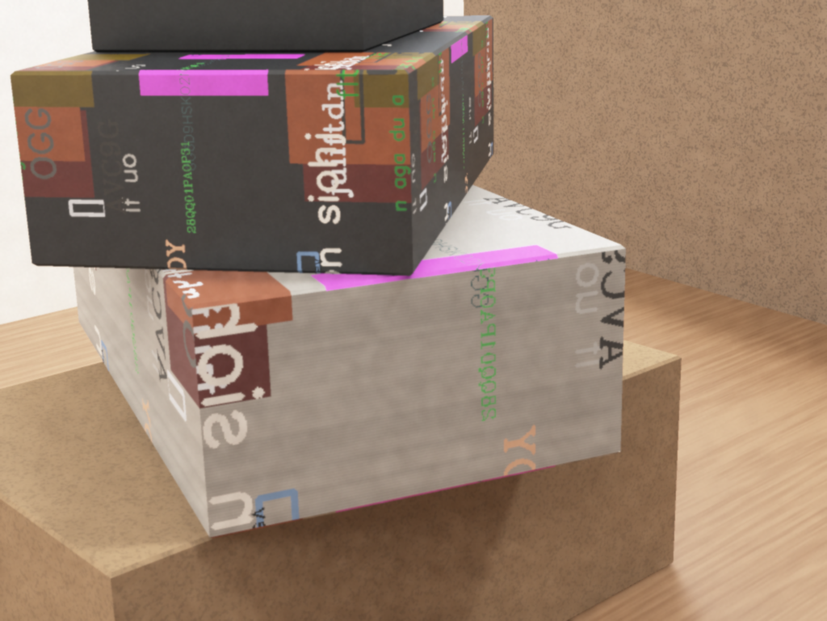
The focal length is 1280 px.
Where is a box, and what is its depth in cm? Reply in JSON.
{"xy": [371, 368], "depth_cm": 27.4}
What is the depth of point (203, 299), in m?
0.258
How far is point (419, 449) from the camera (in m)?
0.284
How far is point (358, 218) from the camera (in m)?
0.268
